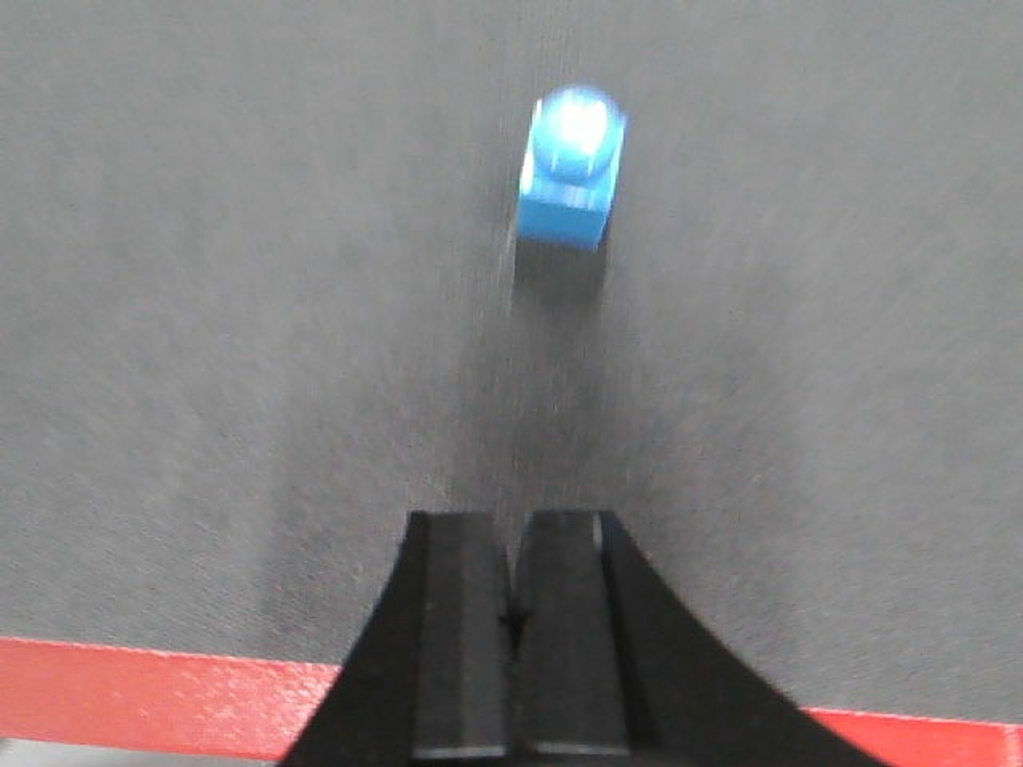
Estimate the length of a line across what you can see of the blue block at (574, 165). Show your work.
Actual size ~ 3.1 cm
Edge pixels: (524, 156), (617, 174)
Size in pixels = sqrt((617 - 524)**2 + (174 - 156)**2) = 95 px
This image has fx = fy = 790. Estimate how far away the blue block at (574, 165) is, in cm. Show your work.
Distance from the camera = focal length * actual size / size in pixels = 790 * 3.1 / 95 = 25.8 cm
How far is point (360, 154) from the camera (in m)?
0.316
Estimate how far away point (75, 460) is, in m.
0.282
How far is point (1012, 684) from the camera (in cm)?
25.8
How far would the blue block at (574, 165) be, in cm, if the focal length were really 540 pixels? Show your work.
Distance from the camera = focal length * actual size / size in pixels = 540 * 3.1 / 95 = 17.6 cm
